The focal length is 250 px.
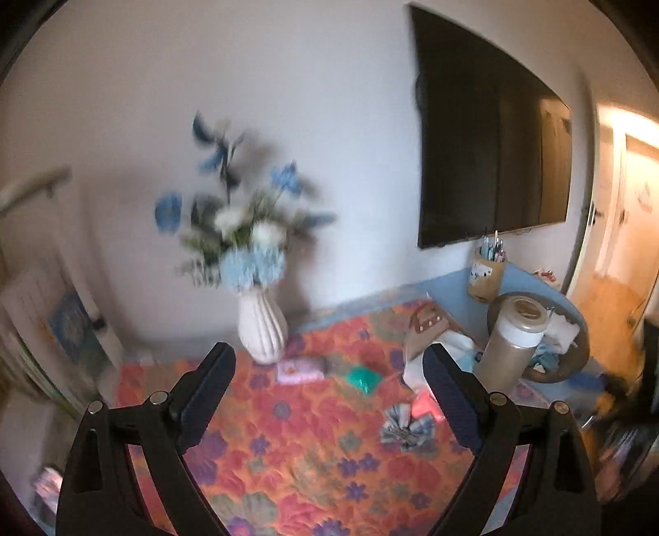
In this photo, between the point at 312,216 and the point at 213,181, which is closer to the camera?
the point at 213,181

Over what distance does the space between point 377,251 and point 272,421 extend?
43.7 cm

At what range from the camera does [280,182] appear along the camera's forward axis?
1.298 feet

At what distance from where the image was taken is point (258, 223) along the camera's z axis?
15.33 inches

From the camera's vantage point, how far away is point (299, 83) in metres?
0.377

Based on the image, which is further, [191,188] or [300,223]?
[300,223]

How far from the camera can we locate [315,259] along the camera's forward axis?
553 mm

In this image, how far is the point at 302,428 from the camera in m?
0.334

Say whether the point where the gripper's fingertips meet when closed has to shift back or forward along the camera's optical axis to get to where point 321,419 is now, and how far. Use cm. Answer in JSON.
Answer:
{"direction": "forward", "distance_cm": 21.7}

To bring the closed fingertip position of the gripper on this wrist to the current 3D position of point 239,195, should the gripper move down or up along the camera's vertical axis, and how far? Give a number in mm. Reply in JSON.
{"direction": "up", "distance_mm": 183}

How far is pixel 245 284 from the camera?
36.8cm

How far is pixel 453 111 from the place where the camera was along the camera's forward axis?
0.399 metres

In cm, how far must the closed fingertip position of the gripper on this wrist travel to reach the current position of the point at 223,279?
28.7

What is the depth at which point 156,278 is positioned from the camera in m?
0.441

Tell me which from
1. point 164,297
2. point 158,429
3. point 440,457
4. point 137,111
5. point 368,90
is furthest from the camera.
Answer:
point 164,297

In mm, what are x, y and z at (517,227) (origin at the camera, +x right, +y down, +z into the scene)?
(597, -150, 620)

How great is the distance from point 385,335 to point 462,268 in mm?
427

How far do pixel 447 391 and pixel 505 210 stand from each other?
0.704m

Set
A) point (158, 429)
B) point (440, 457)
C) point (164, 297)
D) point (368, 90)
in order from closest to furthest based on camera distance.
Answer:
point (158, 429)
point (440, 457)
point (368, 90)
point (164, 297)

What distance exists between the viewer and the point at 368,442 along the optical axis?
30.5 centimetres

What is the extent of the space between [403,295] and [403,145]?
14.65 inches

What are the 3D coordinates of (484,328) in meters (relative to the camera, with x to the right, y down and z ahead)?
(0.369, 0.124, 0.501)

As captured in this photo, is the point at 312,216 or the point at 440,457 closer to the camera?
the point at 440,457

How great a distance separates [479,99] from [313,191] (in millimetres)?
459

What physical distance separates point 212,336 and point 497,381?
0.559m

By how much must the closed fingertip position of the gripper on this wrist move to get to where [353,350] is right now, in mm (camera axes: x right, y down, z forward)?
(53, 112, 347)

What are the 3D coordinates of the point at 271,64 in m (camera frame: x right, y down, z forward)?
(-0.103, -0.391, 0.341)
